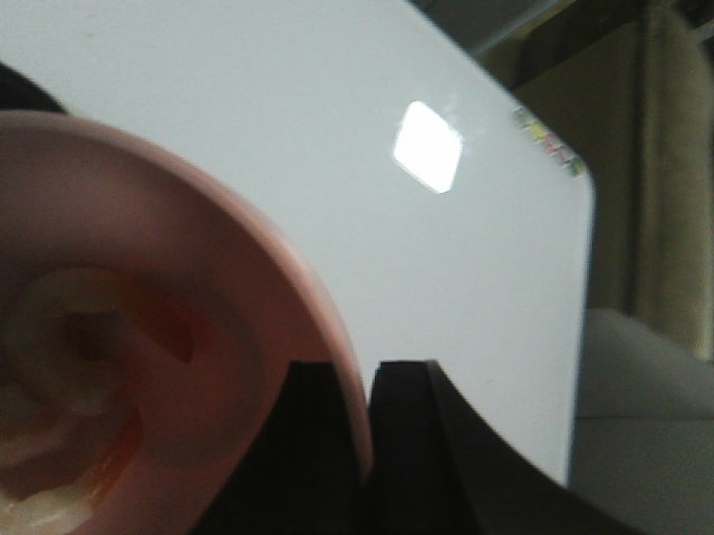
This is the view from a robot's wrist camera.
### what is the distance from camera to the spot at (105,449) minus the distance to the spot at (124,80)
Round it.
About -24 centimetres

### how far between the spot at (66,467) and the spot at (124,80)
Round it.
About 32 centimetres

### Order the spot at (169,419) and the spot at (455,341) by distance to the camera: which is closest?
The spot at (169,419)

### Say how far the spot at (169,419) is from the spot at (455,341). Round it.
About 41 centimetres

